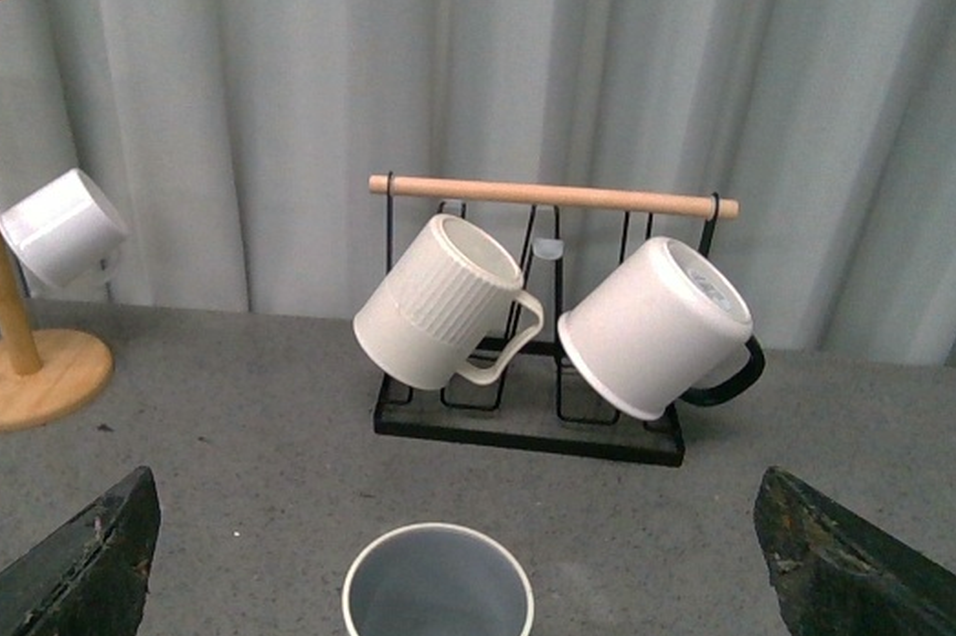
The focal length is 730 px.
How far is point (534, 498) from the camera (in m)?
0.492
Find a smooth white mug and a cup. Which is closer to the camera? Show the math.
Smooth white mug: at (66, 227), depth ≈ 52.4 cm
Cup: at (448, 287), depth ≈ 46.3 cm
Depths: 46.3 < 52.4
Answer: cup
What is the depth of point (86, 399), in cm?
57.9
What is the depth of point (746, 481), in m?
0.505
